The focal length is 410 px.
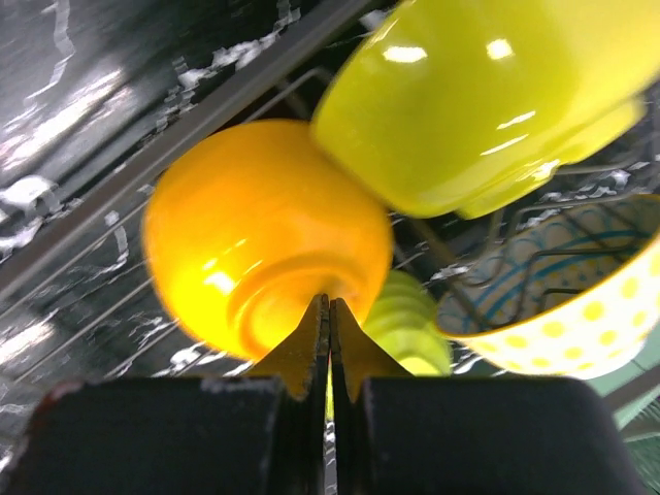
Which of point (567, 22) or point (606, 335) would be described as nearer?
point (567, 22)

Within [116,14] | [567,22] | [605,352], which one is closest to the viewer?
[567,22]

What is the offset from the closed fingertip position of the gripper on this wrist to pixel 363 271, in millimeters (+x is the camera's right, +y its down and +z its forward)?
(13, -12, 5)

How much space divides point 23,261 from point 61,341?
5.6 centimetres

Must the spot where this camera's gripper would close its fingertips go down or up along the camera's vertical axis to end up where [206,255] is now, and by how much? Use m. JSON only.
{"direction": "up", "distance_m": 0.018}

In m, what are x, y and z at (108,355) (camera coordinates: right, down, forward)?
(-0.134, 0.061, 0.237)

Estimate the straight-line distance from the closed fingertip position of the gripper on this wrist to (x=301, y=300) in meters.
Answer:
0.01

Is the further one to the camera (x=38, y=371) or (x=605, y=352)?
(x=38, y=371)

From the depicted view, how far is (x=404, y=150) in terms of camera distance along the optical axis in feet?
0.36

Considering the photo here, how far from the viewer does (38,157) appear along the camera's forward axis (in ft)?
0.54

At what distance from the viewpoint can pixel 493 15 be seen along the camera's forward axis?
0.08m

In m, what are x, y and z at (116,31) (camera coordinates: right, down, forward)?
(-0.082, -0.083, 0.150)

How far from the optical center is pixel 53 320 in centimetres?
21.2

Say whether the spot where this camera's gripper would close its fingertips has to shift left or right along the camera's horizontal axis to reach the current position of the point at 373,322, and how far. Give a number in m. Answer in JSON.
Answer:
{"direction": "right", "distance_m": 0.023}

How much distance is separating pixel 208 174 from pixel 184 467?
12.9cm

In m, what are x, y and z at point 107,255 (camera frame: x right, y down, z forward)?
(-0.113, 0.002, 0.201)

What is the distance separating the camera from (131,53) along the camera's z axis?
155 mm

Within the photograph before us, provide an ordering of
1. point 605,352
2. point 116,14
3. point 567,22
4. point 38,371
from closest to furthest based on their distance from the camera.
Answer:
point 567,22 → point 116,14 → point 605,352 → point 38,371

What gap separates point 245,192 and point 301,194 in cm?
1.9

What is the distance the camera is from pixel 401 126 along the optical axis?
10.5 cm

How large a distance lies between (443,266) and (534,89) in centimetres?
20.0

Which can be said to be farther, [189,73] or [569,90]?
[189,73]

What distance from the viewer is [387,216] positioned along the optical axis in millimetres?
169

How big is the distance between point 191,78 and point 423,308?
0.533ft

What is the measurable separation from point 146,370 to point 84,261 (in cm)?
9.0

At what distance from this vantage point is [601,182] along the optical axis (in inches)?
11.17

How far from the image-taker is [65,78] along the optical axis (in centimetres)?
15.3
